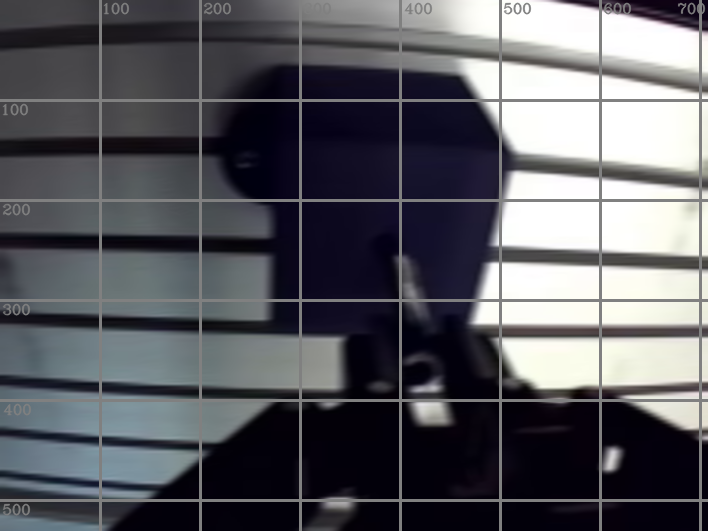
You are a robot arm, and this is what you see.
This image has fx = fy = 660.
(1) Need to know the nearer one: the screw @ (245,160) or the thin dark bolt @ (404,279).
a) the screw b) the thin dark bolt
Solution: b
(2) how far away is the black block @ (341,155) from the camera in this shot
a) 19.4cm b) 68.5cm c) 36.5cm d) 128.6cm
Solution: a
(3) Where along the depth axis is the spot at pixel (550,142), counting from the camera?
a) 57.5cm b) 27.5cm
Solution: b
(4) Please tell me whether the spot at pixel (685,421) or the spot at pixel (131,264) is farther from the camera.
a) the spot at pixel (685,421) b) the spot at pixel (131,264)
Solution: a
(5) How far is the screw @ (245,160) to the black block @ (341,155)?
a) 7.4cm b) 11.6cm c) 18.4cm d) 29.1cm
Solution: a
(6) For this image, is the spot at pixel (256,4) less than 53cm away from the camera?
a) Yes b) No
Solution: a
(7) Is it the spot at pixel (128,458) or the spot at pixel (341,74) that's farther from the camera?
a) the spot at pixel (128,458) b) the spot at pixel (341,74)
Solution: a
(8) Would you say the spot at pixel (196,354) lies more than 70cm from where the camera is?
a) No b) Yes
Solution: a
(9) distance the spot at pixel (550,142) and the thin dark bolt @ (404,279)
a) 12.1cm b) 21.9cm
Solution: a
